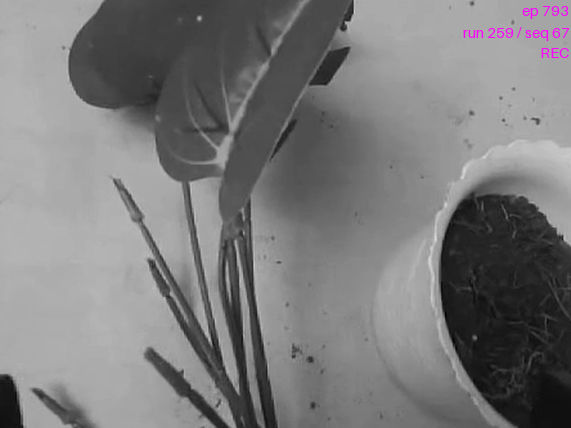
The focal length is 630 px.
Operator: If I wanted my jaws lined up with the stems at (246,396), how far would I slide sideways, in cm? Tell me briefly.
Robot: 1.1cm left.
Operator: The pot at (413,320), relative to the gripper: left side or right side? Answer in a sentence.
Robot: Pretty sure it's right.
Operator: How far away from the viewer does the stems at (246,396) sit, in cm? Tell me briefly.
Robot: Roughly 26.1cm.
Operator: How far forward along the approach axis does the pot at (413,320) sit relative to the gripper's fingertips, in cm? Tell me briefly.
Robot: 11.9cm along the approach axis.
